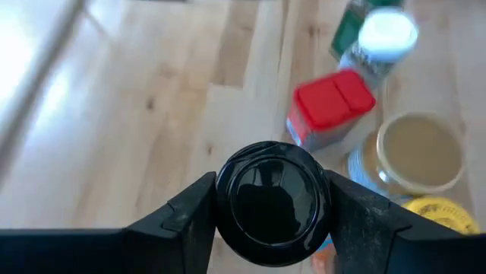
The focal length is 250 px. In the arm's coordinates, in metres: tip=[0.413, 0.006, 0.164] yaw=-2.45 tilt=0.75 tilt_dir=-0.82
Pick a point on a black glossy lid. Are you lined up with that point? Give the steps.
Black glossy lid: pixel (274, 205)
Going straight down, the gripper lands at: (267, 182)
Error right in the image ≈ 0.003 m
Error up in the image ≈ -0.013 m
Image right, in the arm's axes = (cos(yaw), sin(yaw)) = (cos(-2.45), sin(-2.45)) = (-0.770, -0.638)
Image up, in the arm's axes = (-sin(yaw), cos(yaw)) = (0.638, -0.770)
Move = error right × image right + error up × image up = 0.003 × (-0.770, -0.638) + (-0.013) × (0.638, -0.770) = (-0.011, 0.008) m
New position = tip + move = (0.413, 0.006) + (-0.011, 0.008) = (0.402, 0.014) m
Distance to move = √((-0.011)² + 0.008²) = 0.014 m
Lined up (within 0.02 m)? 0.014 < 0.02, so yes
